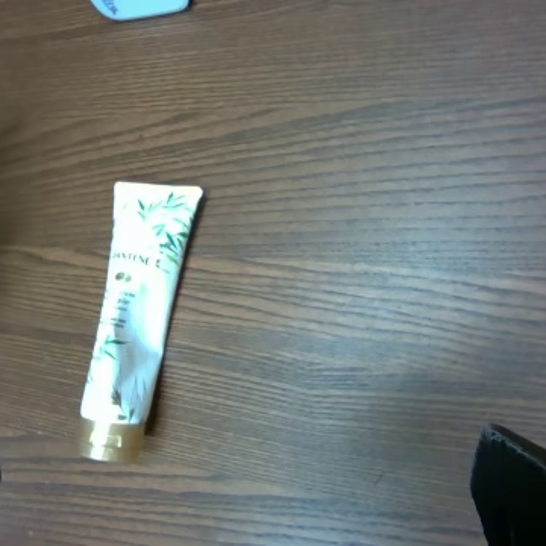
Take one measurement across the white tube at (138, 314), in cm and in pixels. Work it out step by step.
Physical size ~ 20.8 cm
Opposite edges: (116, 459), (158, 185)
Apparent size = sqrt((158 - 116)**2 + (459 - 185)**2) = 277 px
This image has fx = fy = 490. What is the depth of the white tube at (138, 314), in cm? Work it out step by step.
Distance = focal length * physical size / apparent size = 490 * 20.8 / 277 = 36.8 cm
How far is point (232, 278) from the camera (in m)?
0.38
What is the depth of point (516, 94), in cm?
33.0
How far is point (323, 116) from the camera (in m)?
0.37
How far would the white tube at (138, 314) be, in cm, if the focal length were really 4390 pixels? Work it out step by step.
Distance = focal length * physical size / apparent size = 4390 * 20.8 / 277 = 329.6 cm
